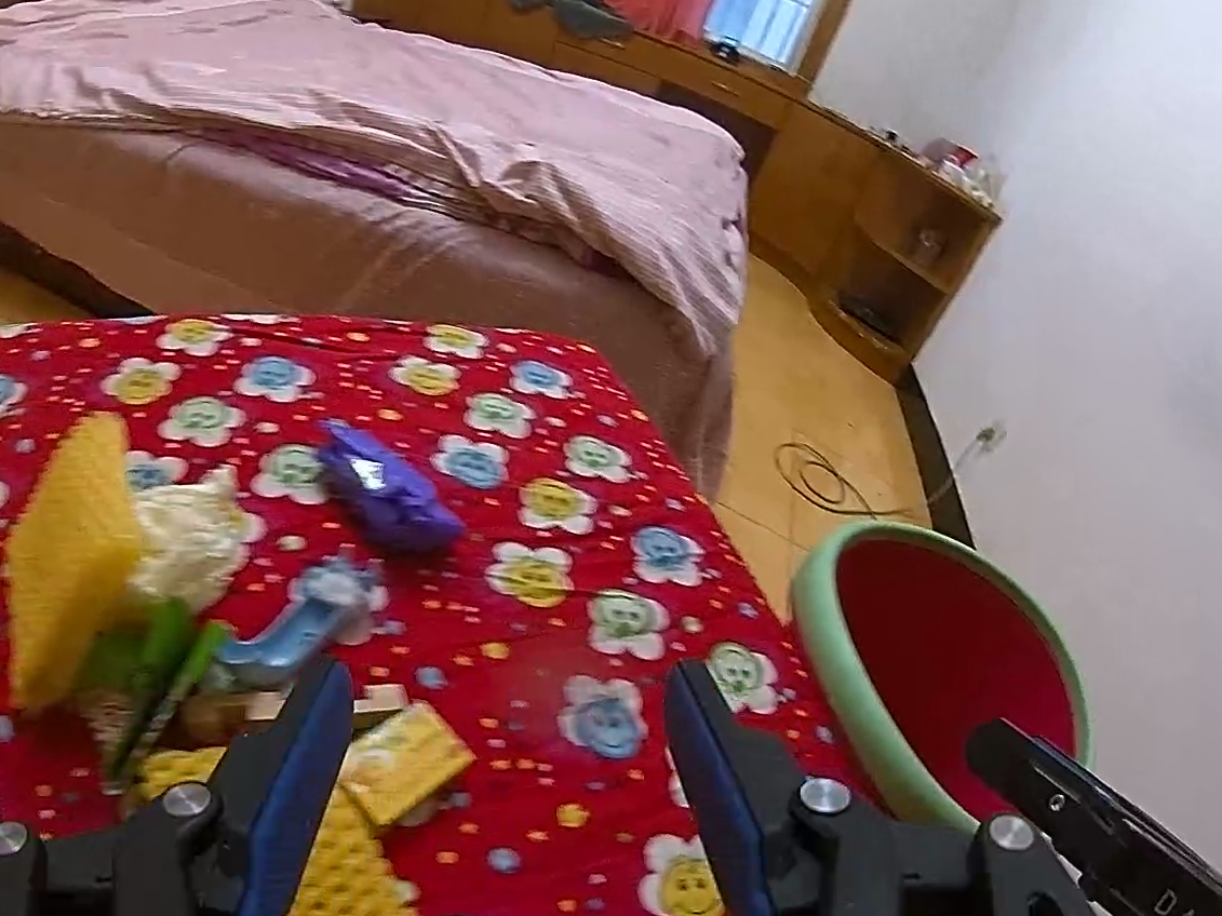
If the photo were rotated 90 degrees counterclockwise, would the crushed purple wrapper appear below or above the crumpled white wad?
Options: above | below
above
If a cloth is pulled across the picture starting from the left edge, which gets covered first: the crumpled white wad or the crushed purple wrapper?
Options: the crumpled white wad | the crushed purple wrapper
the crumpled white wad
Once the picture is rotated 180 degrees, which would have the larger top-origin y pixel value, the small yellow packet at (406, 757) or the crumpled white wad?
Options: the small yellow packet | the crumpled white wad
the crumpled white wad
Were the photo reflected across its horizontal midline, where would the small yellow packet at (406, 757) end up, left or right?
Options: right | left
left
